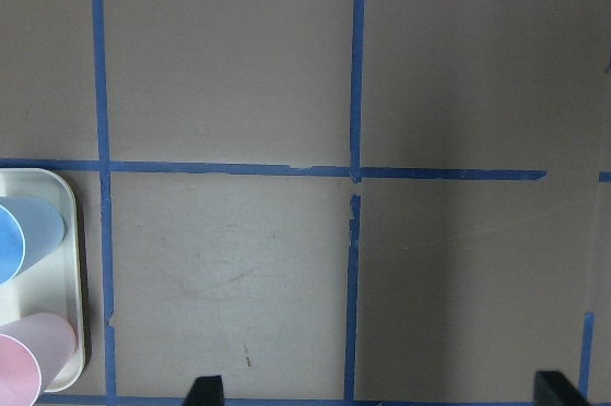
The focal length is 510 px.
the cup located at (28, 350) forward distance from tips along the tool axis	246mm.
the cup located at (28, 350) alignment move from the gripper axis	Left: 268mm, down: 94mm.
